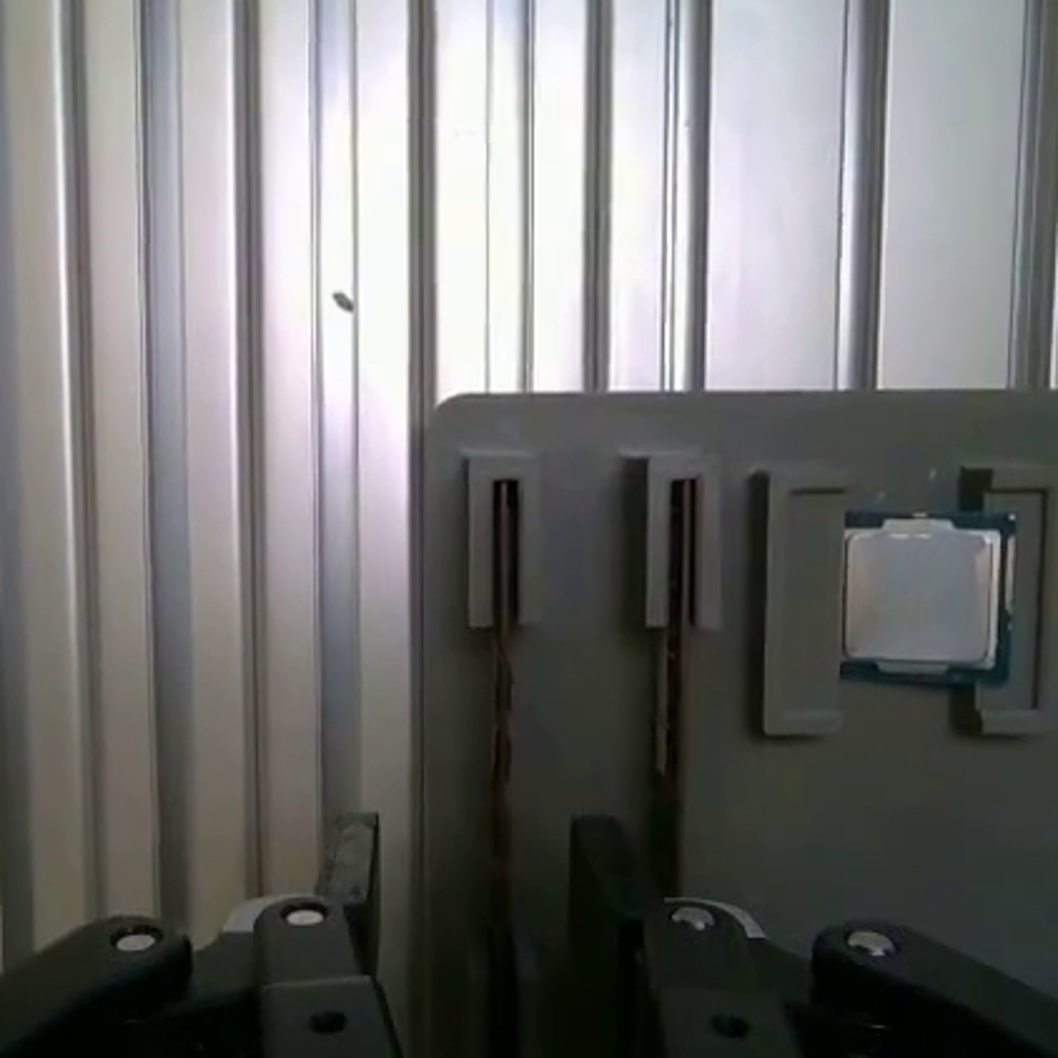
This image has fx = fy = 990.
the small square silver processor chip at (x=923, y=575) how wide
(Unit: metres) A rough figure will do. Best guess: 0.03 metres.
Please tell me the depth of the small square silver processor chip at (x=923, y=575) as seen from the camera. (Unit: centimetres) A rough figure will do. Its depth is about 21 centimetres.
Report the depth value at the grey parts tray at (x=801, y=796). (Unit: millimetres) It's about 224 millimetres away.
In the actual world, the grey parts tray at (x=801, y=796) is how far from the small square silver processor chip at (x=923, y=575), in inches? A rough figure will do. Looks like 2 inches.
